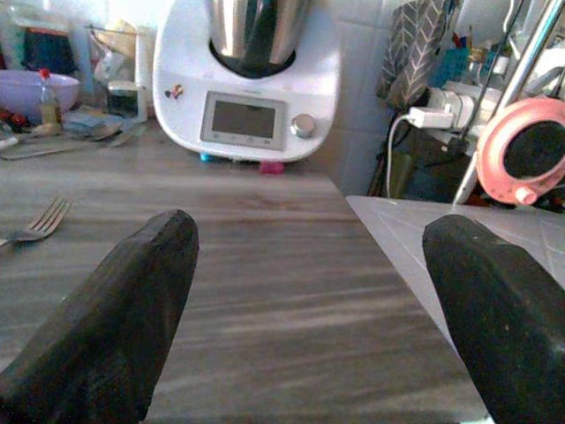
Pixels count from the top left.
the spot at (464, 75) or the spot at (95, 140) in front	The spot at (95, 140).
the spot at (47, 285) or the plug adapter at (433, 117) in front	The spot at (47, 285).
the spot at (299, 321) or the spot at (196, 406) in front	The spot at (196, 406).
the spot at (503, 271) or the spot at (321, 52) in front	The spot at (503, 271).
